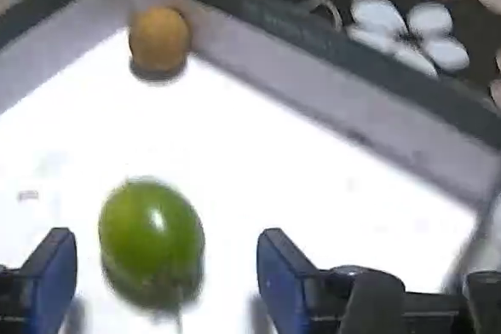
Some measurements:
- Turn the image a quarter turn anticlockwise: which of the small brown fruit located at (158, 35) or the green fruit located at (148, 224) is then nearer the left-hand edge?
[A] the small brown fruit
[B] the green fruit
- A
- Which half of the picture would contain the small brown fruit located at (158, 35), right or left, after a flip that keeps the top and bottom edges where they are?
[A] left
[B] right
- B
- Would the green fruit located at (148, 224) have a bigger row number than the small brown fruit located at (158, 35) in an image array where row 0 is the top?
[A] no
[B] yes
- B
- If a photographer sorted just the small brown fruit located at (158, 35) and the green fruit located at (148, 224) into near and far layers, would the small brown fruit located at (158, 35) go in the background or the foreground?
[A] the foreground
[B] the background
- B
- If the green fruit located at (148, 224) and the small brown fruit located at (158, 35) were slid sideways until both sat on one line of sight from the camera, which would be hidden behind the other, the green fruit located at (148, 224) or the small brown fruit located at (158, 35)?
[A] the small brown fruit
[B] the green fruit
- A
